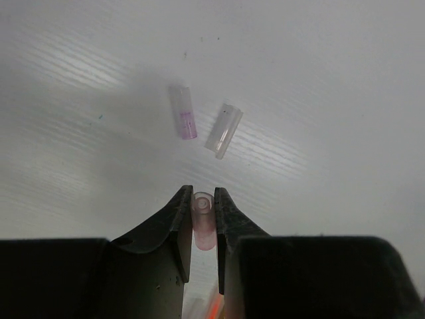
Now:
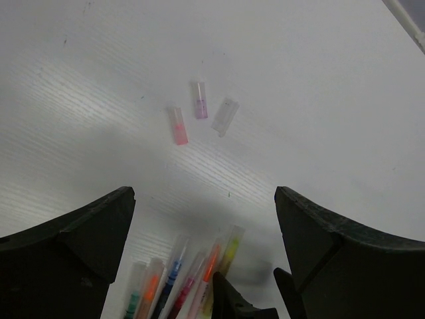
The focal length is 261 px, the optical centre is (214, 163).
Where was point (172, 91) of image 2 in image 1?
[144, 103]
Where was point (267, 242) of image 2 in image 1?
hidden
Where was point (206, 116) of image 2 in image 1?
[194, 135]
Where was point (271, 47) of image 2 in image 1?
[290, 20]
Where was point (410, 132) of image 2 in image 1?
out of view
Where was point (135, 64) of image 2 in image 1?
[84, 70]
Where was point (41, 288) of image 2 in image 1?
on the gripper
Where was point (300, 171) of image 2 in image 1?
[330, 190]
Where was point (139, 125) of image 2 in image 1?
[101, 157]
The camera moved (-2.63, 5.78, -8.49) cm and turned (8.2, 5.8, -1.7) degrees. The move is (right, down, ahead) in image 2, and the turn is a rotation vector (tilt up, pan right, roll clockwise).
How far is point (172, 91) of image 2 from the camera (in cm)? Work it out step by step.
Match in image 1: (144, 103)
Lens distortion: small
With the camera's turn undone = (144, 103) rotated by (-8.2, -5.8, 1.7) degrees = (118, 138)
Parallax in x = 118 − 172 = -54 px
Pixels from centre = 118 − 214 = -96 px
Depth = (focal length × move right − pixels from centre × move ahead) / parallax = (261 × (-2.63) − (-96) × (-8.49)) / (-54) = (-686.43 − 815.04) / (-54) = -1501.47 / (-54) = 27.8 cm
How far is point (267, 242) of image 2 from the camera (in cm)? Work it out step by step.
Match in image 1: hidden, so can't triangulate
Depth ≈ 34.3 cm
